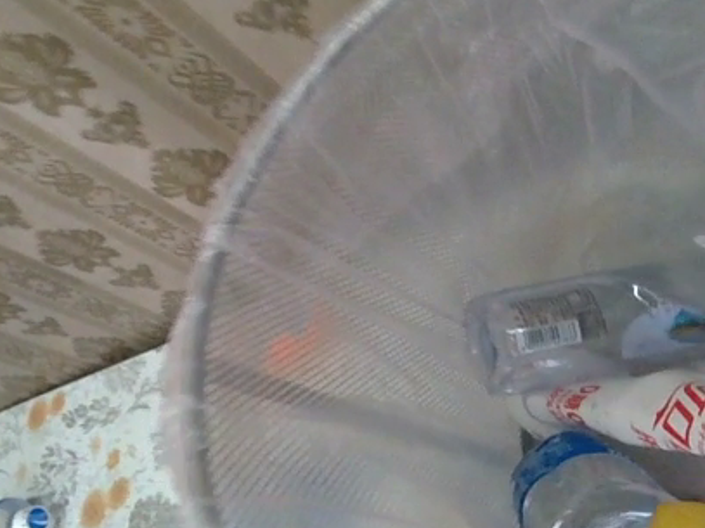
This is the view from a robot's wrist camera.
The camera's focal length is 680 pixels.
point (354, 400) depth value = 29.4 cm
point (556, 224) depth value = 33.1 cm
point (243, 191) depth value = 25.4 cm
